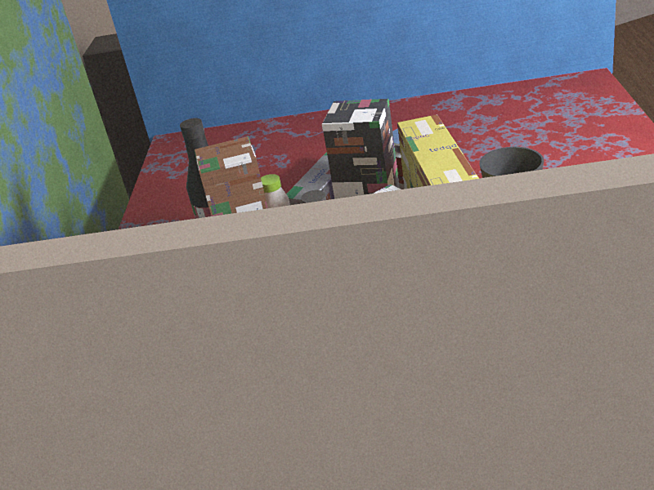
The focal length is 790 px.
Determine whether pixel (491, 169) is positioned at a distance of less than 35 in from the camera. no
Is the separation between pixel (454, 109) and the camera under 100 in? yes
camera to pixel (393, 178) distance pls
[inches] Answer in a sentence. Pixel (393, 178) sits about 44.5 in away.
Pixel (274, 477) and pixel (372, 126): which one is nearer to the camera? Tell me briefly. Pixel (274, 477).
